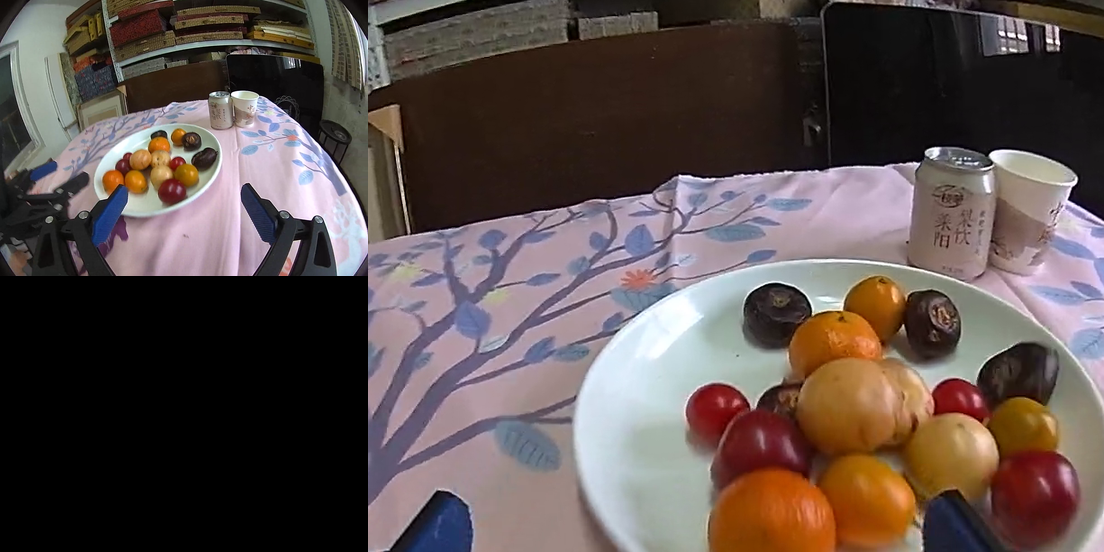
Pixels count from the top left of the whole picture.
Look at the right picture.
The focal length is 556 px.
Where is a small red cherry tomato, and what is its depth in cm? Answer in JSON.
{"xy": [716, 406], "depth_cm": 25.9}
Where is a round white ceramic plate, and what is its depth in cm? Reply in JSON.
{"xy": [647, 516], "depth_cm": 21.4}
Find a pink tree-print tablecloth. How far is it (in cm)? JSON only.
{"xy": [417, 399], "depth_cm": 31.0}
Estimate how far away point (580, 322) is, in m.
0.37
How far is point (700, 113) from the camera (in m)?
1.05
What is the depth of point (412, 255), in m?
0.48
